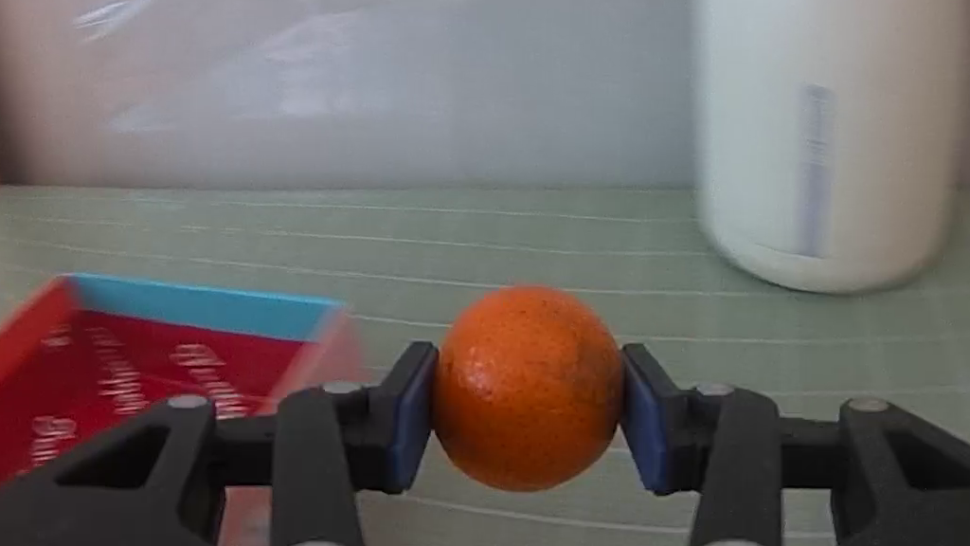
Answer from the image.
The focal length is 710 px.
Prompt: How wide is the orange at <531, 379>, for grasping purposes?
A: 2.2 inches B: 0.7 inches C: 1.2 inches
Response: C

Prompt: From where this photo was taken, how far away is the orange at <531, 379>?
A: 0.8 inches B: 2.5 inches C: 1.4 inches D: 4.3 inches
Response: D

